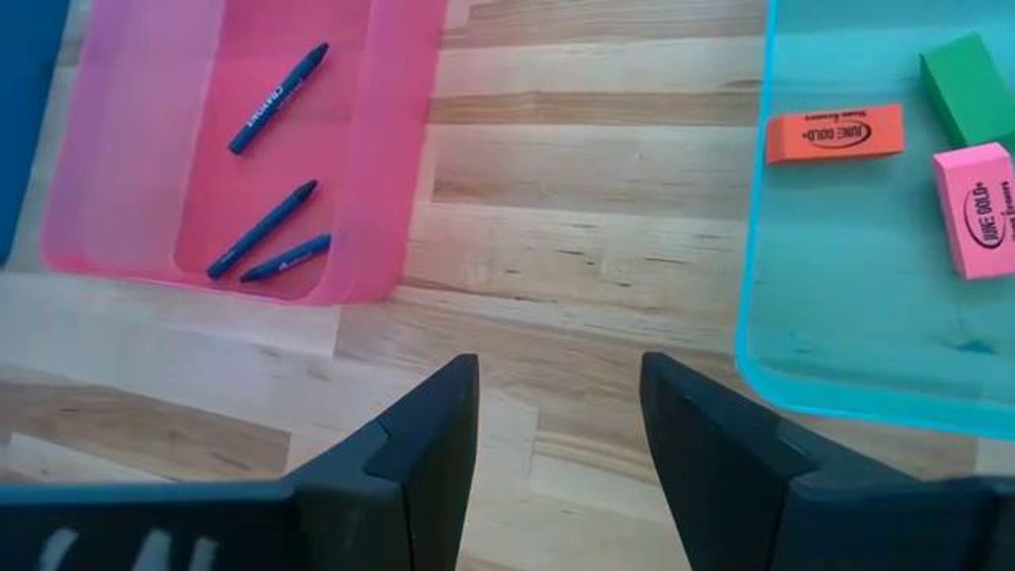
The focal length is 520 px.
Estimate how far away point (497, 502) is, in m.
0.24
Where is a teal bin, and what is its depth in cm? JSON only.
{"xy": [876, 338], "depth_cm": 20.7}
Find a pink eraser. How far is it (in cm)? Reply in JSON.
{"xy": [974, 175], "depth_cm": 19.3}
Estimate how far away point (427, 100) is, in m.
0.28
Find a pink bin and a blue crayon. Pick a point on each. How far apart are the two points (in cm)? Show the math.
Pink bin: at (156, 197), depth: about 31.8 cm
Blue crayon: at (279, 95), depth: about 30.9 cm
Offset across the image: about 10.1 cm
Depth offset = 31.8 - 30.9 = 0.9 cm
Distance = sqrt(offset across the image^2 + depth offset^2) = sqrt(10.1^2 + 0.9^2) = 10.1 cm
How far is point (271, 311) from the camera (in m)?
0.30
